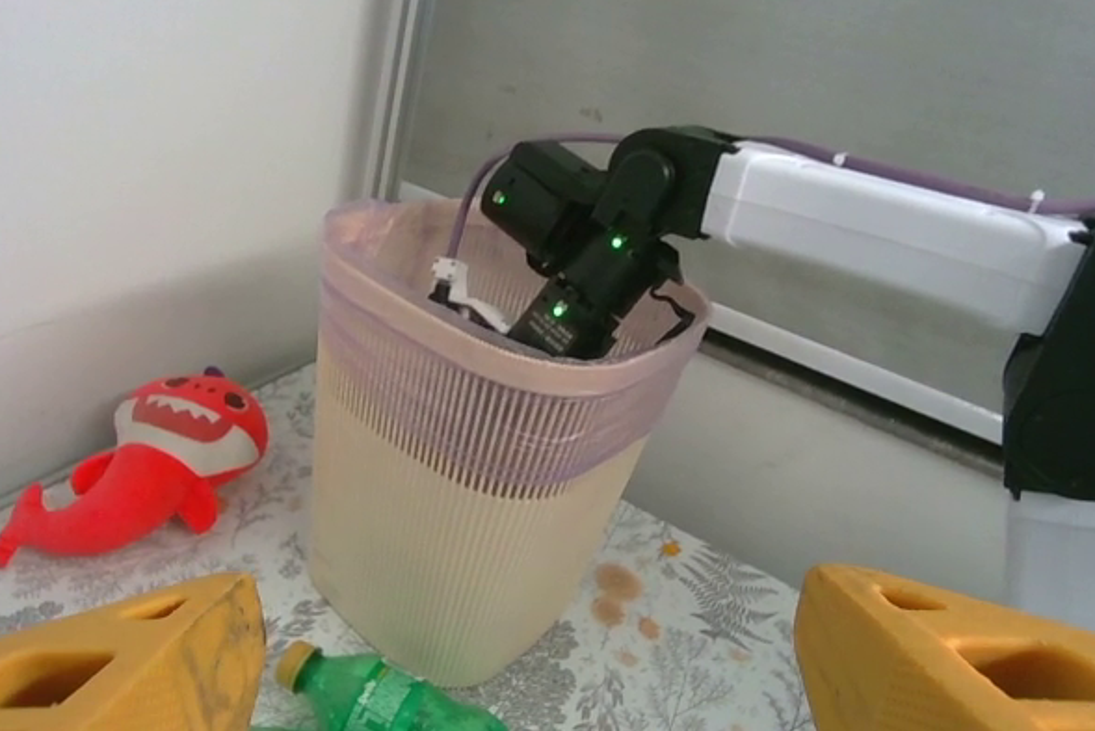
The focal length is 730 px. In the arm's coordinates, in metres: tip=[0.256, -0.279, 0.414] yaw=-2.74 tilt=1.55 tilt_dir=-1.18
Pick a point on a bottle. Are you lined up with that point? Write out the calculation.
Bottle: pixel (383, 718)
Spot straight below the gripper: below the picture
Offset right in the picture ≈ -0.014 m
Offset up in the picture ≈ 0.233 m
Picture right, in the arm's axes = (cos(yaw), sin(yaw)) = (cos(-2.74), sin(-2.74)) = (-0.920, -0.391)
Picture up, in the arm's axes = (-sin(yaw), cos(yaw)) = (0.391, -0.920)
Move = offset right × picture right + offset up × picture up = -0.014 × (-0.920, -0.391) + 0.233 × (0.391, -0.920) = (0.104, -0.209) m
Target = tip + move = (0.256, -0.279) + (0.104, -0.209) = (0.360, -0.488) m
Length of the move = √(0.104² + (-0.209)²) = 0.233 m
Lined up (within 0.02 m)? 0.233 ≥ 0.02, so no
